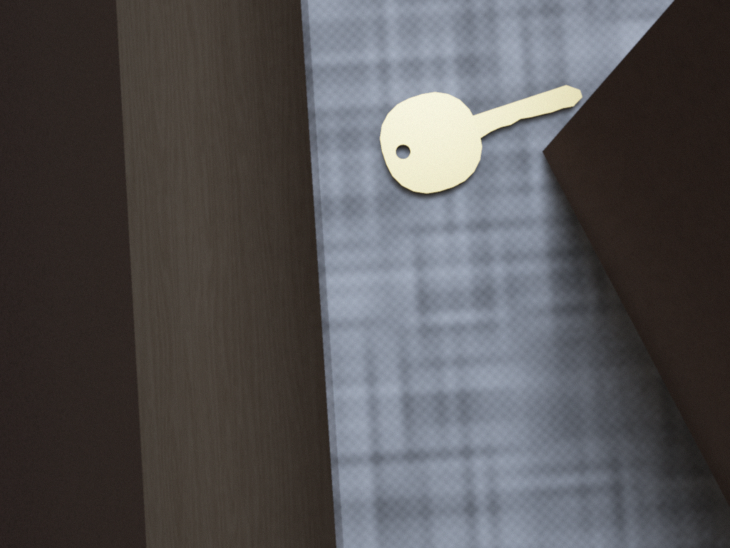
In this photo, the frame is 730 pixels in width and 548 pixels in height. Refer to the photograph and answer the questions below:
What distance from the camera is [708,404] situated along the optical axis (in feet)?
0.923

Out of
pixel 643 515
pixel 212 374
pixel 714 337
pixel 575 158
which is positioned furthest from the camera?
pixel 212 374

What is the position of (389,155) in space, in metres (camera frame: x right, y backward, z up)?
(0.006, -0.316, 0.031)

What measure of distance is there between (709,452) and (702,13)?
0.530 feet

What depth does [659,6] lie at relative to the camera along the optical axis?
1.055 feet

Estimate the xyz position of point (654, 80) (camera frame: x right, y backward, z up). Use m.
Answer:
(0.050, -0.205, 0.033)

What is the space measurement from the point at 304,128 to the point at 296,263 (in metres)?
0.121

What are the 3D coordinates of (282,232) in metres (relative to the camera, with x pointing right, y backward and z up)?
(-0.073, -1.062, 0.037)

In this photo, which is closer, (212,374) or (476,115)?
(476,115)

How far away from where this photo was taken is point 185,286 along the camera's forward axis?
106.0 cm

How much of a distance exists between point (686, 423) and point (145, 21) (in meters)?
0.853

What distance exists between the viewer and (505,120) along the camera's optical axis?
0.317 m

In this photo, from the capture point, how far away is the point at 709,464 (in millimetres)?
311

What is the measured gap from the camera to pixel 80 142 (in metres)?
0.904

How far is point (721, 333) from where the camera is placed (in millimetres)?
242

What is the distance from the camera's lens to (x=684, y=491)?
1.030 ft

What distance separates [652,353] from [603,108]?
0.091 metres

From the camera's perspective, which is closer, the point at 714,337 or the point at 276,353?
the point at 714,337

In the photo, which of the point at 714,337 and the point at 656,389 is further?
the point at 656,389

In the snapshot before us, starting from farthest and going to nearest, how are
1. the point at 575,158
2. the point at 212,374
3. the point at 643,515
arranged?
the point at 212,374 → the point at 643,515 → the point at 575,158

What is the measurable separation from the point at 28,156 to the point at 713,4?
2.126 ft

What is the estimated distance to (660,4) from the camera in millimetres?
322

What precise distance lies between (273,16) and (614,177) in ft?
2.787
